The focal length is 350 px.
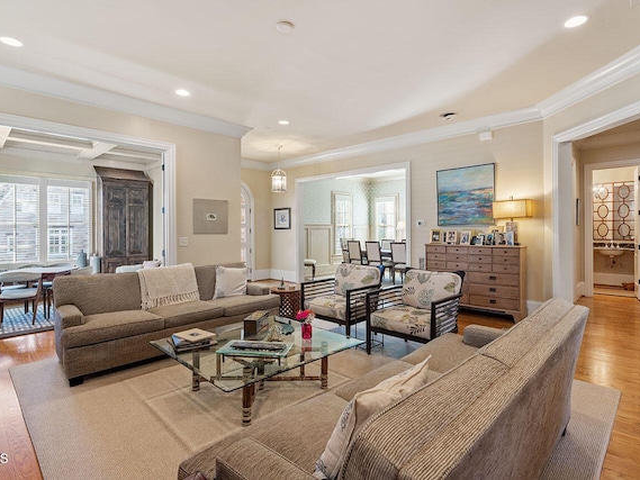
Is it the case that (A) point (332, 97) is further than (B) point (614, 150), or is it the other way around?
(B) point (614, 150)

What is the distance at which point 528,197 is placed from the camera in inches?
188

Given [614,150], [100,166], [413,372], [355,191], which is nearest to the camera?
[413,372]

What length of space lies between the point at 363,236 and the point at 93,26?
8.41 metres

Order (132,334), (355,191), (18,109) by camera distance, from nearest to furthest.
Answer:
1. (132,334)
2. (18,109)
3. (355,191)

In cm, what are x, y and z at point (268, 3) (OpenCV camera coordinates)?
(-37, -168, 252)

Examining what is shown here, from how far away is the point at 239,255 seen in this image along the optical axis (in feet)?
18.6

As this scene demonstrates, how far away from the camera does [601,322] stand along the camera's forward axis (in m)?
4.59

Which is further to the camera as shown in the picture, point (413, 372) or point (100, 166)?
point (100, 166)

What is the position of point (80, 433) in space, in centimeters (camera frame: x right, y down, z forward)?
(-148, 120, 222)

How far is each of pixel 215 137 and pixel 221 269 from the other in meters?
2.18

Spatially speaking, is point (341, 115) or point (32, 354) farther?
point (341, 115)

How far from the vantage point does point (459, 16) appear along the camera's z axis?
103 inches

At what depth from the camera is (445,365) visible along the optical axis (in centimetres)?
215

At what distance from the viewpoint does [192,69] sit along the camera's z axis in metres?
3.57

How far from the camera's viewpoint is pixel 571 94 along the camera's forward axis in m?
3.97

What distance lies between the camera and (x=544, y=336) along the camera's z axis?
1482 millimetres

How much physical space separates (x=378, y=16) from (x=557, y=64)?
2.03m

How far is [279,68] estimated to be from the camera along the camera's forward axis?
352cm

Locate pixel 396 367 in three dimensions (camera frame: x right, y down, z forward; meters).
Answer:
(0.45, 0.75, 2.07)

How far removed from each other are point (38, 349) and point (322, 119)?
440 centimetres

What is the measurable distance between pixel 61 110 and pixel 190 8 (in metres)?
2.42

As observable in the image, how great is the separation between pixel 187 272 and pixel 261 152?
397 cm
